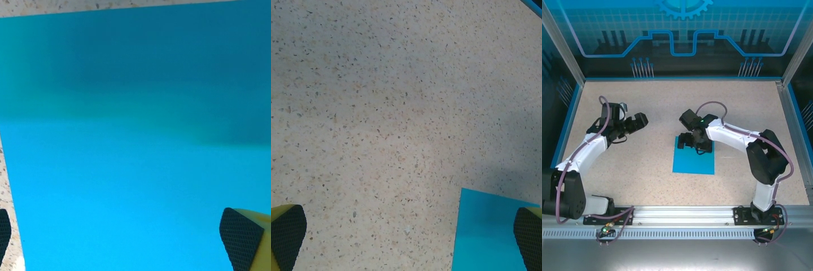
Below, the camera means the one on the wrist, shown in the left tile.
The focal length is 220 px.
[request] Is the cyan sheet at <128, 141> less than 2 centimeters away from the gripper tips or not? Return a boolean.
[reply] false
